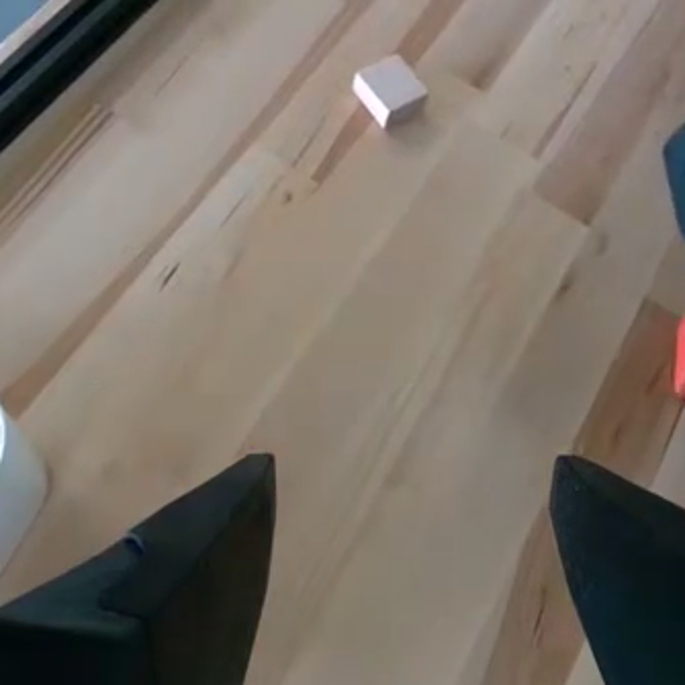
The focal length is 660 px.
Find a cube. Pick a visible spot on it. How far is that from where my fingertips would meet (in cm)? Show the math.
Where the fingertips would meet: pixel (425, 490), depth ≈ 11.0 cm
Cube: pixel (389, 88), depth ≈ 36.3 cm
Forward = object depth - fingertip depth = 36.3 - 11.0 = 25.3 cm
Right of the fingertips ≈ 0.4 cm
Down from the fingertips ≈ -17.6 cm
Distance = √(forward² + right² + down²) = √(25.3² + 0.4² + (-17.6)²) = 30.8 cm
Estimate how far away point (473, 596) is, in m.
0.30
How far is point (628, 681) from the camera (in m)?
0.08
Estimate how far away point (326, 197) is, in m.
0.35
